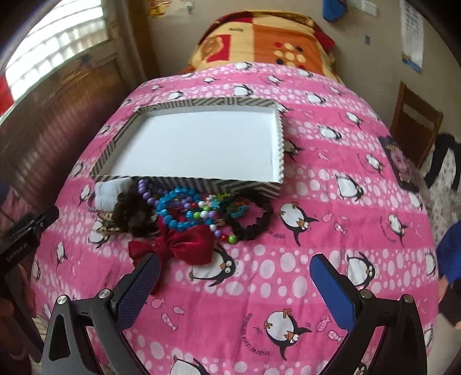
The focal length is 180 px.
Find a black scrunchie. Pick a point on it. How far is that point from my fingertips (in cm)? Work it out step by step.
Where the fingertips would meet: pixel (233, 253), depth ≈ 12.9 cm
Black scrunchie: pixel (248, 233), depth ≈ 20.0 cm
Forward = object depth - fingertip depth = 20.0 - 12.9 = 7.1 cm
Right of the fingertips ≈ 1.8 cm
Down from the fingertips ≈ -0.3 cm
Total distance = √(forward² + right² + down²) = √(7.1² + 1.8² + (-0.3)²) = 7.3 cm
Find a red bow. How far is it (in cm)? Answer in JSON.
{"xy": [192, 245], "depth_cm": 19.4}
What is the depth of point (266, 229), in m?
0.215
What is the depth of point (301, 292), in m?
0.171
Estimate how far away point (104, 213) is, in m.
0.217
